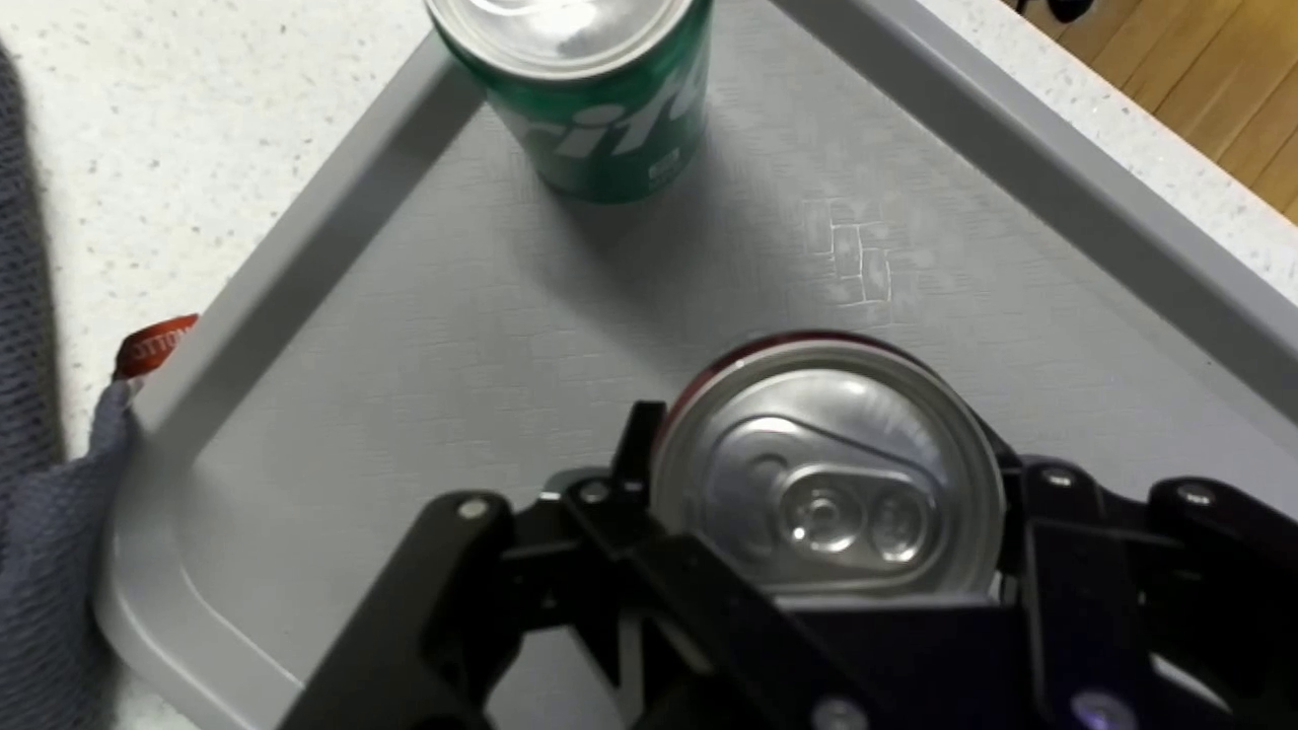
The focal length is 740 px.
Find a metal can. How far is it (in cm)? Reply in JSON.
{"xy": [826, 472], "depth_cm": 12.6}
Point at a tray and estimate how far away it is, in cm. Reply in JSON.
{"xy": [421, 356], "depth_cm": 23.7}
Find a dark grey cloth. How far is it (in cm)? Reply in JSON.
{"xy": [56, 495], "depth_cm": 19.7}
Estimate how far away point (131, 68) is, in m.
0.241
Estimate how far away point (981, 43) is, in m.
0.237
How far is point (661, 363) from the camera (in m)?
0.237
